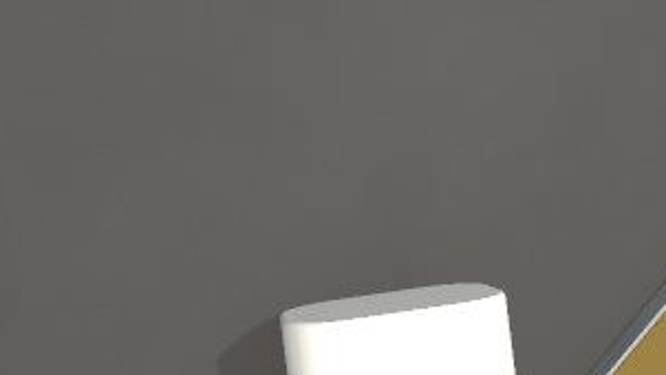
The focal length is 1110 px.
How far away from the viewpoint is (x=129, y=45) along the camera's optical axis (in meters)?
0.244

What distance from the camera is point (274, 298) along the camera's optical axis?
24.8cm

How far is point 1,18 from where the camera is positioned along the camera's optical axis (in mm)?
242

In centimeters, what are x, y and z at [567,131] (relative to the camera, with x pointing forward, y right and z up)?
(25.5, 5.5, 1.3)

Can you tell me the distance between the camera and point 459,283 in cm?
25.2

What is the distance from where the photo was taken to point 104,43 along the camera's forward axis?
244 mm

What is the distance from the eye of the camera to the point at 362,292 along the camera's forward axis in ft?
0.820

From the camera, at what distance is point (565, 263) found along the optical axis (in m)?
0.255

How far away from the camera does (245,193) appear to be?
0.811 ft

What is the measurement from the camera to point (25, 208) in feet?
0.794
